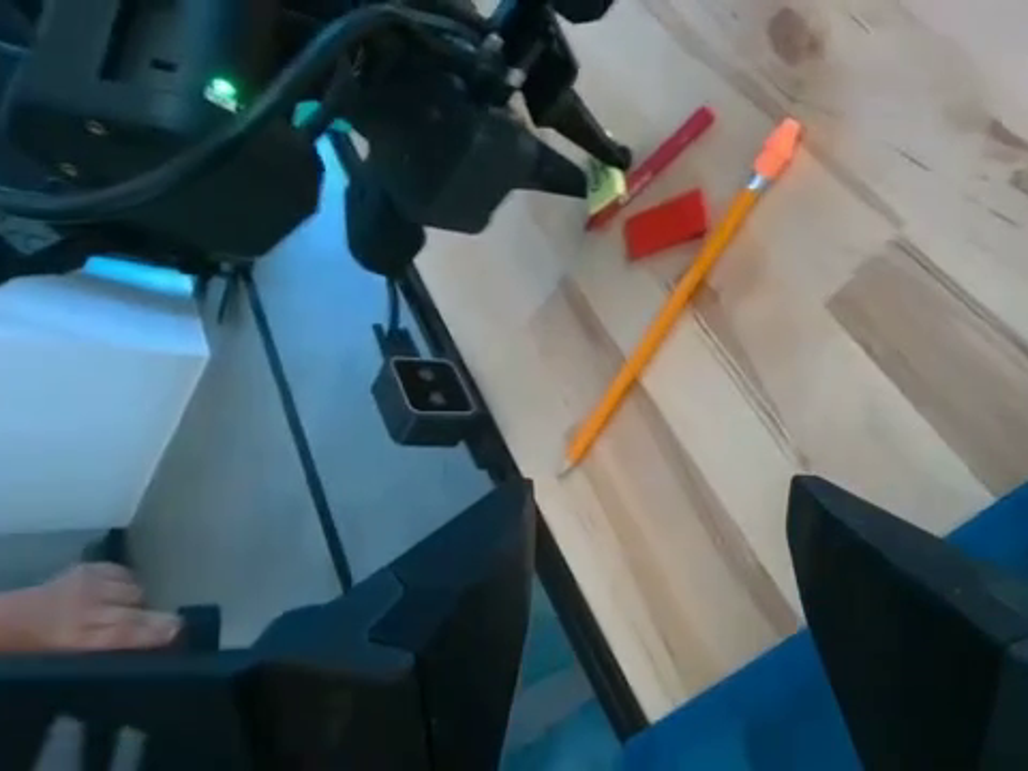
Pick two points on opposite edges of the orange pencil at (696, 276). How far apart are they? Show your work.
Actual size ≈ 19.3 cm
Endpoints: (571, 468), (797, 122)
Apparent size = √((797 − 571)² + (468 − 122)²) = 413 px
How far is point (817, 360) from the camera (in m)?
0.279
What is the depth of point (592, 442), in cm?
35.2
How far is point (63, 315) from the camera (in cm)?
255.3
